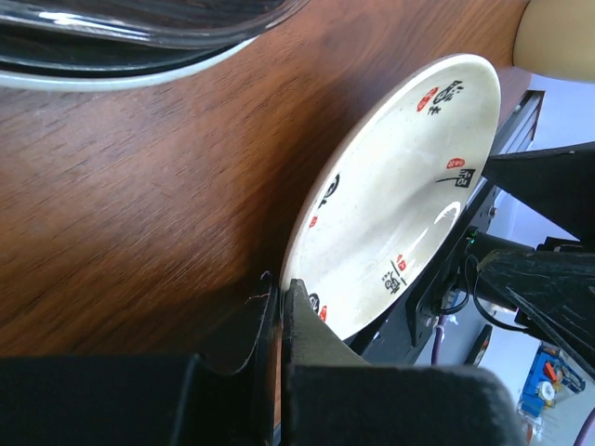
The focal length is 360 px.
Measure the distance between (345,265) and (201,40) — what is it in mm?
138

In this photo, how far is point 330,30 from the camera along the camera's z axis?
134 millimetres

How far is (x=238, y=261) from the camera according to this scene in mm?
134

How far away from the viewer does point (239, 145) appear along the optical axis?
0.117 meters

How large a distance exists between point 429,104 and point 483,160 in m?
0.068

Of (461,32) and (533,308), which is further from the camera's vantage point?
(461,32)

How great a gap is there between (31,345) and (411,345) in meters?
0.321

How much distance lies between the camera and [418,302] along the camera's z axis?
30.6cm

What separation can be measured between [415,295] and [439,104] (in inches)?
7.39

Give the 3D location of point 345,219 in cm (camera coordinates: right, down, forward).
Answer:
(2.0, -0.3, 17.2)

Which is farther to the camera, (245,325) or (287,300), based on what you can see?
(287,300)

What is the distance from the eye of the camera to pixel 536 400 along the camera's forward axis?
82.82 inches

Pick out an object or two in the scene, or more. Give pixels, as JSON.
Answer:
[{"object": "dark glass plate", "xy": [140, 38]}]

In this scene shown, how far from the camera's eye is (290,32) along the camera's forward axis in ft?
0.391

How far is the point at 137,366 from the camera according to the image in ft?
0.109

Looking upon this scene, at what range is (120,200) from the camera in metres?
0.093

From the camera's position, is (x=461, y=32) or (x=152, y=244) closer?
(x=152, y=244)

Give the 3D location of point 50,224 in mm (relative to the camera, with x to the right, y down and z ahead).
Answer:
(-58, 0, 82)
